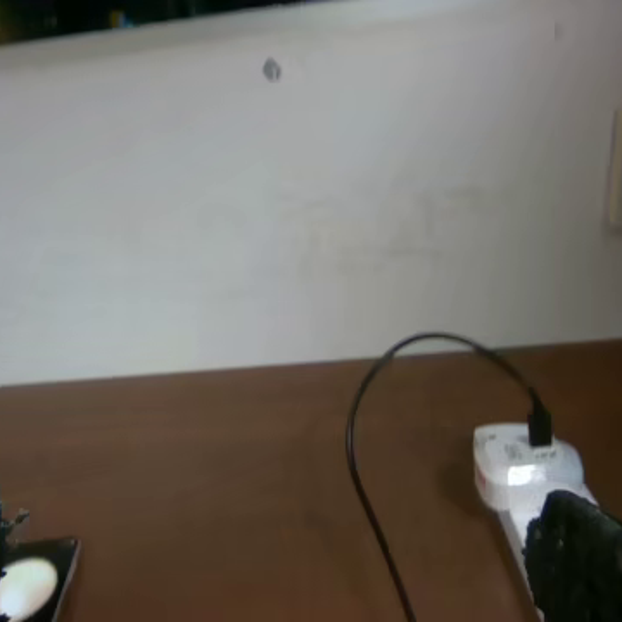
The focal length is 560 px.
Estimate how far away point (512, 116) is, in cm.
57.1
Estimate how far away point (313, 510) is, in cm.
45.5
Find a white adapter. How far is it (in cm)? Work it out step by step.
Pixel: (522, 472)
Endpoints: (493, 509), (582, 462)
Span in pixels = √((582 − 493)² + (509 − 462)²) = 101 px
True span ≈ 6.9 cm
Depth = focal length × true span / span in pixels = 560 × 6.9 / 101 = 38.3 cm
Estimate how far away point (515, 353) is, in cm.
64.9
